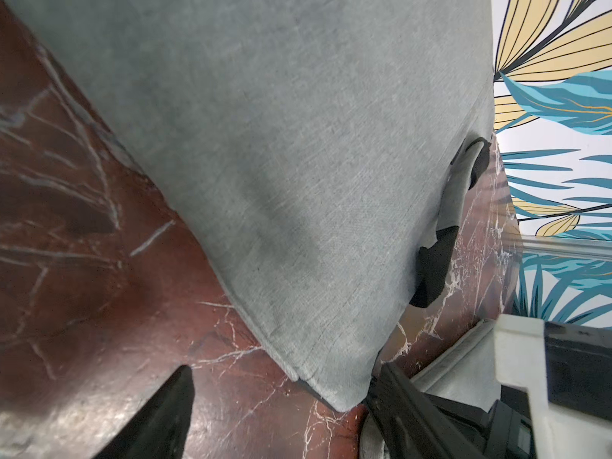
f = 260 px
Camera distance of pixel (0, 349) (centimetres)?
Around 7.7 cm.
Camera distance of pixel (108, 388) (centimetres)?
Around 9.9 cm.
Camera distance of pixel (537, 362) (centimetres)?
Around 13.4 cm.
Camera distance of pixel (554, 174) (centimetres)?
Around 55.8 cm.
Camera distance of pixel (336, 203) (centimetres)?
Around 14.0 cm.
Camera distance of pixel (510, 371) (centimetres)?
Around 14.1 cm.
